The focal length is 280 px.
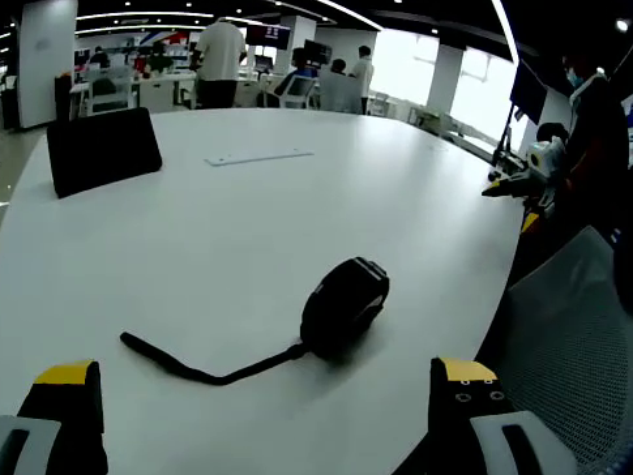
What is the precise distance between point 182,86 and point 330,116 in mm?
2705

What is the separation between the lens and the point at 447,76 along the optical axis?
4.650m

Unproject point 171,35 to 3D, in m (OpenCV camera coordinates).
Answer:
(-3.069, -4.547, 4.336)

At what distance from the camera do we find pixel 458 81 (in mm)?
4521

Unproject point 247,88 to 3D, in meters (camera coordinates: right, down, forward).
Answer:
(-0.873, -1.998, 3.226)

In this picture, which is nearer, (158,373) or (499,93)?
(158,373)

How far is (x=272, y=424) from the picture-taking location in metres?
0.185

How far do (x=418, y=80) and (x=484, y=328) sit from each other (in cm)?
631.8

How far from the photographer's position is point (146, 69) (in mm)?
2609

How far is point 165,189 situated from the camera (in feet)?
1.381

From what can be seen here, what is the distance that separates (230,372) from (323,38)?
27.145 feet

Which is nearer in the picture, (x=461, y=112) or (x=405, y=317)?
(x=405, y=317)

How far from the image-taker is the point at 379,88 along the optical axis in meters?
5.827

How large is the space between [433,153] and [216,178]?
1007 millimetres

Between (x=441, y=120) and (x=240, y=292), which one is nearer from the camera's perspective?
(x=240, y=292)

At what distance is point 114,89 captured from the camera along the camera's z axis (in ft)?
6.536

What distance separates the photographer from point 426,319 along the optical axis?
319 mm
